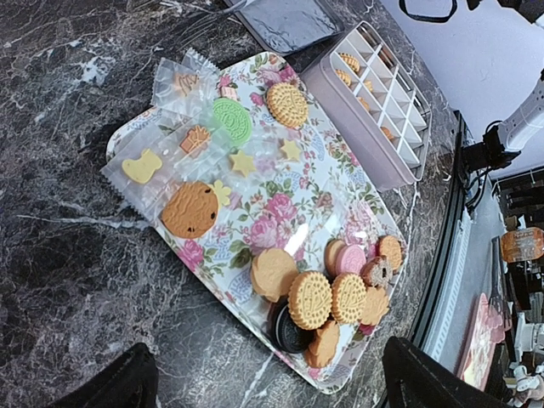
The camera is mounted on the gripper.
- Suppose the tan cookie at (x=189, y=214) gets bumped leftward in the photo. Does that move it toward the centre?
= no
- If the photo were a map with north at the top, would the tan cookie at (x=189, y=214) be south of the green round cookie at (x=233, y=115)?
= yes
